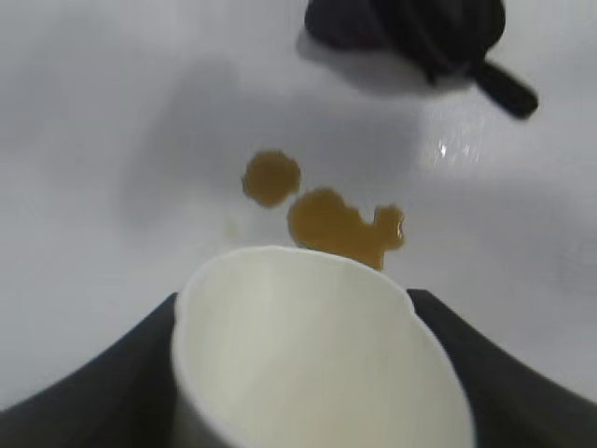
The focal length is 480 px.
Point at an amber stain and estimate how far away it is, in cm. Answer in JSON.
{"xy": [324, 224], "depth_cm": 22.7}
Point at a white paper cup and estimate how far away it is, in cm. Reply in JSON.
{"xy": [289, 305], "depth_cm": 13.9}
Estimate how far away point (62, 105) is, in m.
0.247
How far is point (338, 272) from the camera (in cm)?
14.2
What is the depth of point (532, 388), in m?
0.077
